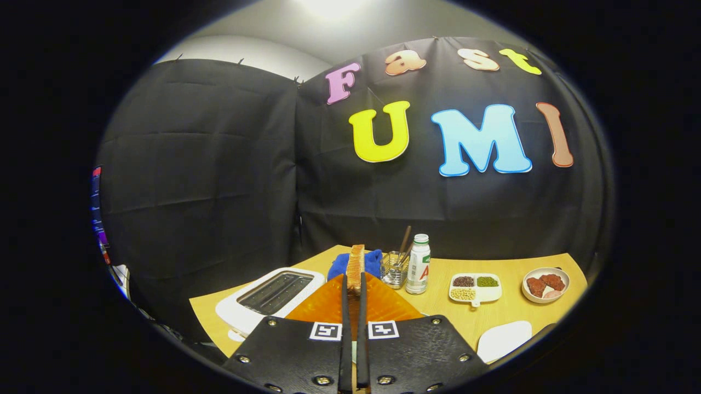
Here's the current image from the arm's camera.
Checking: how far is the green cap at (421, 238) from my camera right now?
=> 39.7 cm
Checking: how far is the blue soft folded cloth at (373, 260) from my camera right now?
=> 56.1 cm
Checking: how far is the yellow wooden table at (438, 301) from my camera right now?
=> 35.0 cm
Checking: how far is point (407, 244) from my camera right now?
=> 67.4 cm
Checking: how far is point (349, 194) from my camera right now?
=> 83.9 cm
